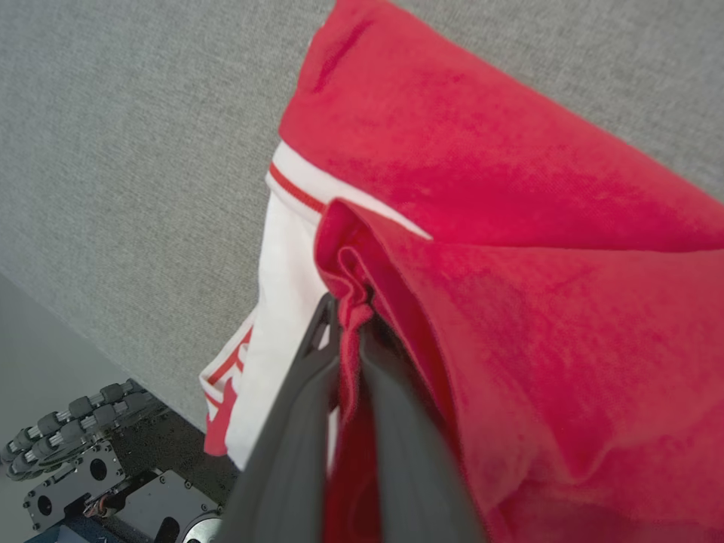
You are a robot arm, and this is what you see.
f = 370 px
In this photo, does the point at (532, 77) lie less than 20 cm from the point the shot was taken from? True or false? True
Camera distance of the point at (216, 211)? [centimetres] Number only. 15.3
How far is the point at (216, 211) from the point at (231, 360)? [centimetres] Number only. 6.3
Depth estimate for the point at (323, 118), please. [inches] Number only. 5.0
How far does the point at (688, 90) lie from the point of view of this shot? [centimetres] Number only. 11.5
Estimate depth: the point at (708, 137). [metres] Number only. 0.113
